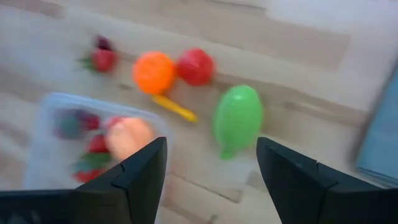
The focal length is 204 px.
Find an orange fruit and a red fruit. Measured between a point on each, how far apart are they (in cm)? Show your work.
Orange fruit: at (154, 71), depth ≈ 23.5 cm
Red fruit: at (195, 66), depth ≈ 21.8 cm
Offset across the image ≈ 4.8 cm
Depth offset = 23.5 - 21.8 = 1.7 cm
Straight-line distance = √(offset across the image² + depth offset²) = √(4.8² + 1.7²) = 5.1 cm
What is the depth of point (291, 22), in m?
0.234
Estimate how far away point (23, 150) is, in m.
0.329
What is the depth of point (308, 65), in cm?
22.6
